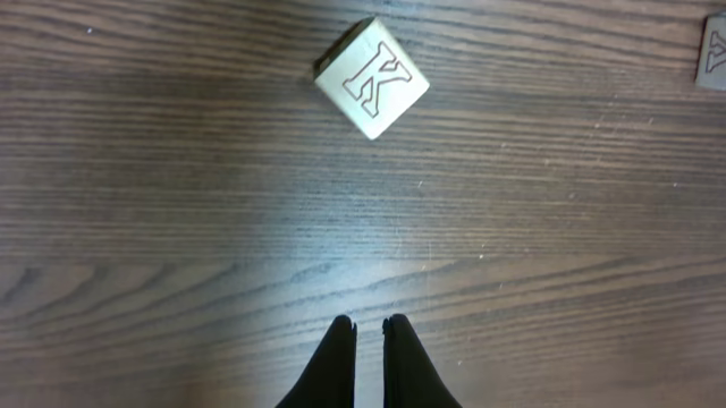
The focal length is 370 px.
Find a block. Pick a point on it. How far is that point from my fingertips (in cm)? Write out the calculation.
Where the fingertips would meet: pixel (360, 335), depth ~ 9.5 cm
Block: pixel (371, 81), depth ~ 12.7 cm
Ahead = object depth - fingertip depth = 12.7 - 9.5 = 3.2 cm
Right of the fingertips ~ 0.3 cm
Down from the fingertips ~ -7.6 cm
Straight-line distance = sqrt(ahead**2 + right**2 + down**2) = sqrt(3.2**2 + 0.3**2 + (-7.6)**2) = 8.3 cm
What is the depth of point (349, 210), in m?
0.182
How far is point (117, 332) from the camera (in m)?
0.197
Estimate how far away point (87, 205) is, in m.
0.165
